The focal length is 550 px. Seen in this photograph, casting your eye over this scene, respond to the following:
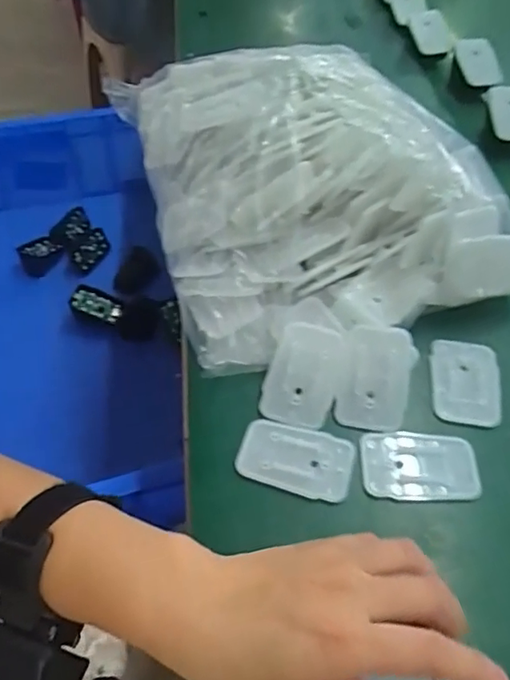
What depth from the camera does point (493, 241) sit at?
382 mm

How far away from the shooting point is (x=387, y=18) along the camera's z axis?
71.1 cm

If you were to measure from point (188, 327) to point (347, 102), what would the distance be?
0.206m

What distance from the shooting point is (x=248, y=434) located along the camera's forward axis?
1.163ft

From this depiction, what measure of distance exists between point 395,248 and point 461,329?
0.078 m

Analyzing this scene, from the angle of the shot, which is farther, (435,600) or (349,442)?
(349,442)

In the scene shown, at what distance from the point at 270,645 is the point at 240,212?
28.0 centimetres

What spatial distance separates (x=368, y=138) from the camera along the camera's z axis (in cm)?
37.9

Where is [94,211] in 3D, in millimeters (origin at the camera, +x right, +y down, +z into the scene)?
(-270, -214, 925)

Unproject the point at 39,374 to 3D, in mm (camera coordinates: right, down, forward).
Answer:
(-334, 54, 848)

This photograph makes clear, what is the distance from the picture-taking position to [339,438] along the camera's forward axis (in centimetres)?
35.1

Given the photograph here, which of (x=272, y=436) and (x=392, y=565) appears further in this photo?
(x=272, y=436)

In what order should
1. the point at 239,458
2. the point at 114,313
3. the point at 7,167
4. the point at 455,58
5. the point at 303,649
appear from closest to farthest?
the point at 303,649
the point at 239,458
the point at 455,58
the point at 114,313
the point at 7,167

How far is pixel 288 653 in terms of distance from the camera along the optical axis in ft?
0.726

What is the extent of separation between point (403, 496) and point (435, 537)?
1.13 inches

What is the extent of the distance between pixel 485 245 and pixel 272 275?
150mm

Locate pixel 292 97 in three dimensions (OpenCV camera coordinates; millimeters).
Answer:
(29, -186, 425)

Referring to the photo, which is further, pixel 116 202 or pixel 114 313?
pixel 116 202

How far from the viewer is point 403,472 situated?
0.337m

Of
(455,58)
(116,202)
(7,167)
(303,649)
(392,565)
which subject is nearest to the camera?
(303,649)

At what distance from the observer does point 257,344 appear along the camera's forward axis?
0.377m

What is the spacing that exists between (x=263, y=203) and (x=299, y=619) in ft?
0.890

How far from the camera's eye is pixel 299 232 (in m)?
0.396
